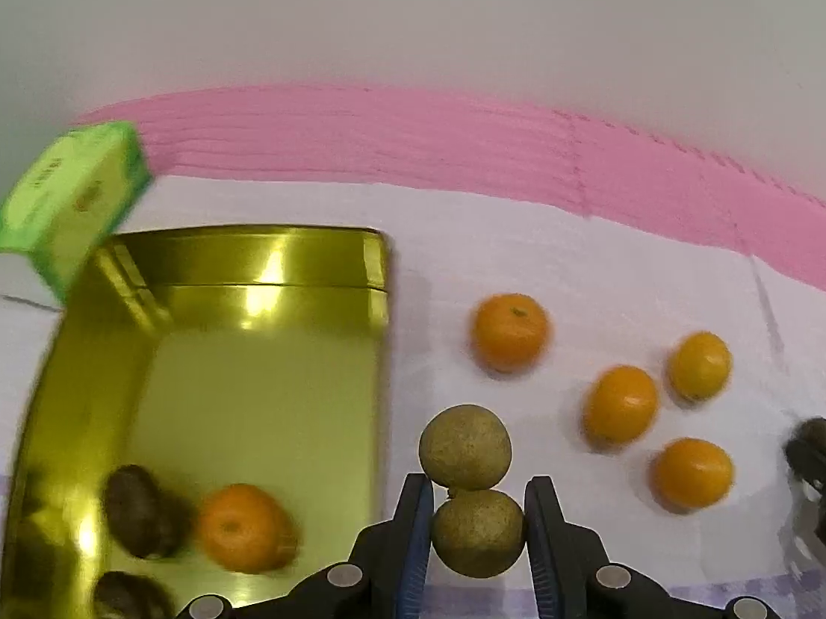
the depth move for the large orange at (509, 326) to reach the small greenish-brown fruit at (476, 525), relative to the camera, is closer
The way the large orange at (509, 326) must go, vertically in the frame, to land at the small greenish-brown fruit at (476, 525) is down.
